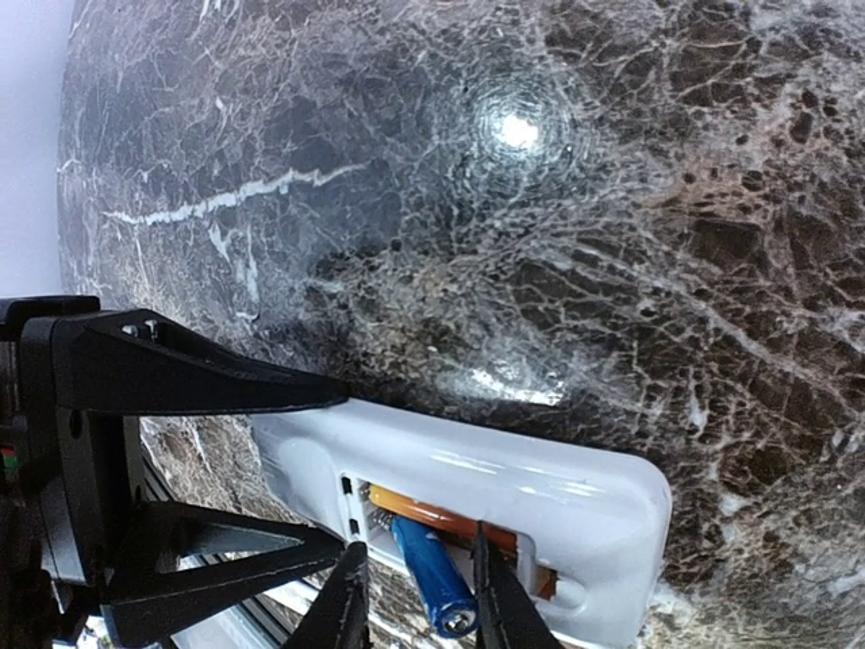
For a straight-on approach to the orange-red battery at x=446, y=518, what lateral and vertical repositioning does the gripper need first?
0.6cm to the right, 0.5cm up

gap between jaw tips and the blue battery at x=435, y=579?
Around 0.6cm

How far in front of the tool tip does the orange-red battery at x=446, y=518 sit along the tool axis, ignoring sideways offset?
Around 0.8cm

